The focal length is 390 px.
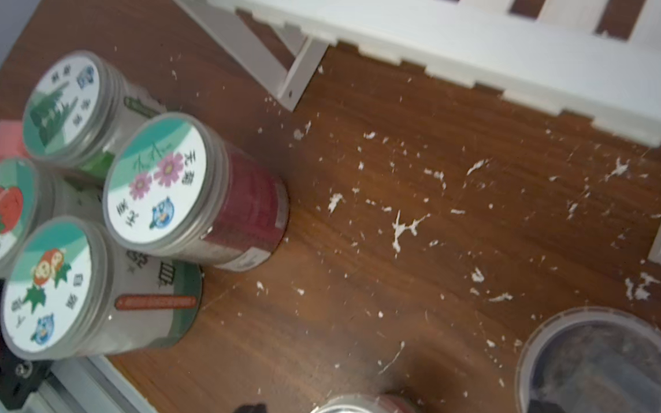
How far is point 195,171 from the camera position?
9.77 inches

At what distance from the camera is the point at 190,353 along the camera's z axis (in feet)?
1.079

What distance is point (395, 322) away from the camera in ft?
0.862

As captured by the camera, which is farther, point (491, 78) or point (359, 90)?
point (359, 90)

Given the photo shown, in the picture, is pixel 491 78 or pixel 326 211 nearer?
pixel 491 78

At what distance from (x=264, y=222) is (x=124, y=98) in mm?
146

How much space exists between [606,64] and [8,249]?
37.5 centimetres

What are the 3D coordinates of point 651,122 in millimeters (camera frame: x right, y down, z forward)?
(98, -24, 106)

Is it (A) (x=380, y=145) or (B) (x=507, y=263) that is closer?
(B) (x=507, y=263)

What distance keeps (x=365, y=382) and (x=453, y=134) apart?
175 millimetres

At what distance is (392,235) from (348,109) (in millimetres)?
110

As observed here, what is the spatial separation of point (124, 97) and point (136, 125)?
0.067 feet

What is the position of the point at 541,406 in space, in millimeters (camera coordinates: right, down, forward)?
(49, 43, 84)

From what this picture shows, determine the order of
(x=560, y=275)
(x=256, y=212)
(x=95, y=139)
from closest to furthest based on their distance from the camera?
(x=560, y=275) → (x=256, y=212) → (x=95, y=139)

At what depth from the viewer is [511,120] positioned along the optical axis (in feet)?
0.861

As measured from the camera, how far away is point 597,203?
225 millimetres

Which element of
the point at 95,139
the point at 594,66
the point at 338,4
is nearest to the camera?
the point at 594,66

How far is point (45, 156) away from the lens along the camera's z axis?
0.320m

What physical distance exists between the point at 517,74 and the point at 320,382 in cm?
22.8

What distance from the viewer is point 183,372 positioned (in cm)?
32.7

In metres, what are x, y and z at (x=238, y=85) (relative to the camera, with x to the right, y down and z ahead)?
(-0.084, -0.109, 0.389)

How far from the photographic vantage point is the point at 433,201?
10.74 inches

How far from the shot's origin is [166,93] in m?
0.432
